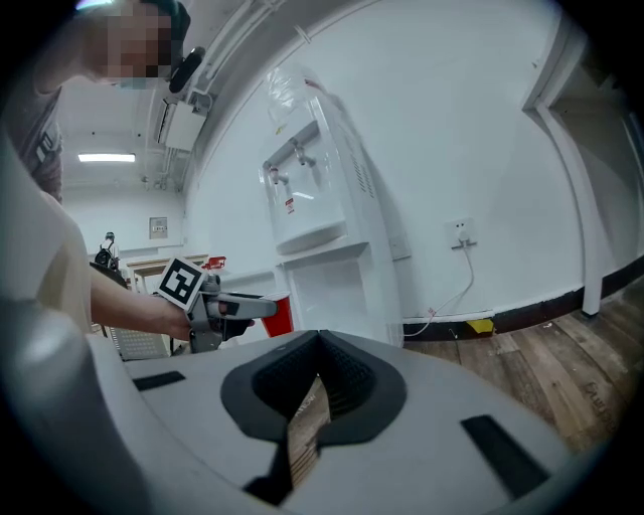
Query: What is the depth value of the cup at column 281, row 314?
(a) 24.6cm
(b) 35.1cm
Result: (a)
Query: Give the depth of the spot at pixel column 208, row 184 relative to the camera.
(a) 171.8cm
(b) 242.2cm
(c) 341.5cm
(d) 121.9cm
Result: (a)
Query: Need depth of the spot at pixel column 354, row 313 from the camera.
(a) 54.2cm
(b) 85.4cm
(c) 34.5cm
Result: (a)
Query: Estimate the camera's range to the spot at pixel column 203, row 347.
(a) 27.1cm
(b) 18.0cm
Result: (b)
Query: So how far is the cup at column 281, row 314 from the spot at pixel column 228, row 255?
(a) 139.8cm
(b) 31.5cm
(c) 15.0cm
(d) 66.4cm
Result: (a)
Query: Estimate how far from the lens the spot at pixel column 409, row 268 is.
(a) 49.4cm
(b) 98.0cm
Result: (a)
